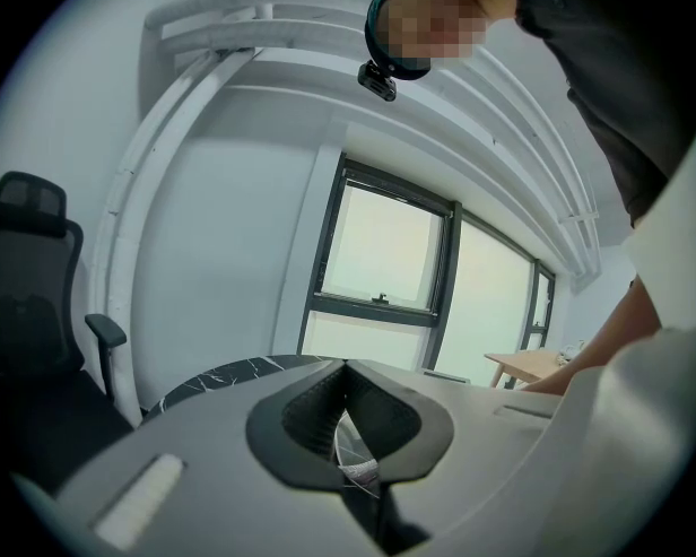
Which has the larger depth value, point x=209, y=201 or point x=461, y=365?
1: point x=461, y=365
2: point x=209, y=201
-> 1
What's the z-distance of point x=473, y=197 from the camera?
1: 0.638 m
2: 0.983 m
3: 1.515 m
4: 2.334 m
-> 2
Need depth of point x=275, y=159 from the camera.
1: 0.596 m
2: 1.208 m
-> 1
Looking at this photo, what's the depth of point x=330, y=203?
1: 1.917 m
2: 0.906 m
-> 2
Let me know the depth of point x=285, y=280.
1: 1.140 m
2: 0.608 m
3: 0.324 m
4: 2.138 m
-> 2
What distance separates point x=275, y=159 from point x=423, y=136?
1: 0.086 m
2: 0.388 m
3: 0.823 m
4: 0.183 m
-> 3
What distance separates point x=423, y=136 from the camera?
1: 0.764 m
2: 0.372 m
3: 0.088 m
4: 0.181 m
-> 1
